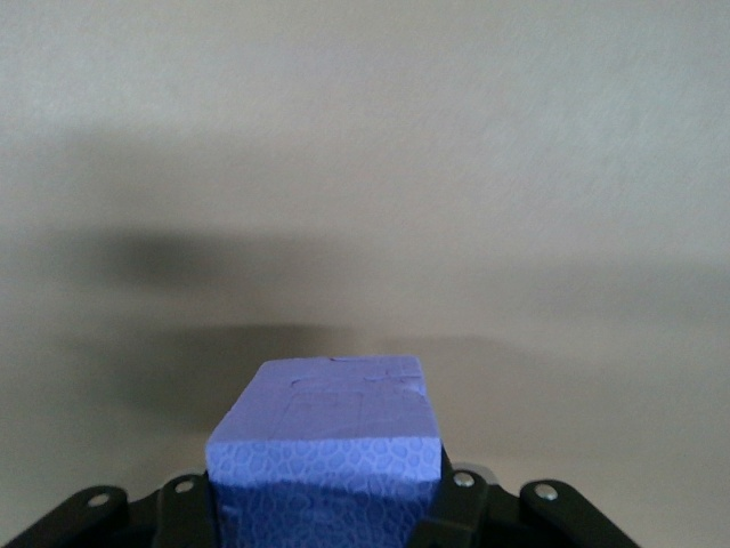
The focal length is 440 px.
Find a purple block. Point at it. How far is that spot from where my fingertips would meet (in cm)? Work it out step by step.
Where the fingertips would meet: at (338, 436), depth: about 16.4 cm
Purple block: at (323, 456), depth: about 10.7 cm
Ahead = object depth - fingertip depth = 10.7 - 16.4 = -5.7 cm
Right of the fingertips: about 0.0 cm
Down from the fingertips: about -1.6 cm
Total distance = sqrt(ahead^2 + right^2 + down^2) = sqrt((-5.7)^2 + 0.0^2 + (-1.6)^2) = 5.9 cm
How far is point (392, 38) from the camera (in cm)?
22.0
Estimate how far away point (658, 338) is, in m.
0.243
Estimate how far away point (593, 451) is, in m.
0.259
